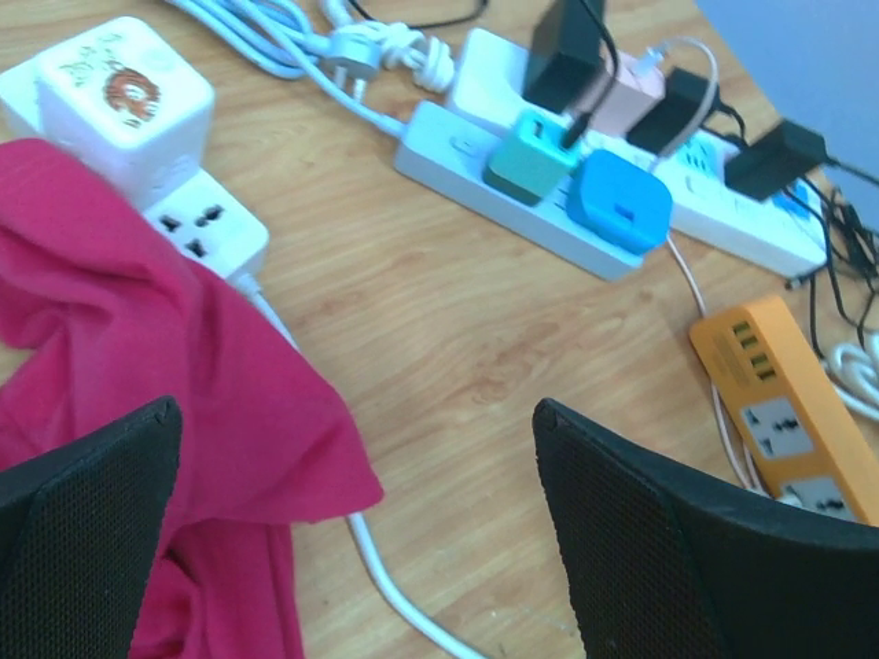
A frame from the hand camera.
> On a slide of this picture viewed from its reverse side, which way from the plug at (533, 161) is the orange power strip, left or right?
Left.
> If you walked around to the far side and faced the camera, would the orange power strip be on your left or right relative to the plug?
Left.
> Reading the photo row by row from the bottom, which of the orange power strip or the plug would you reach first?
The orange power strip.
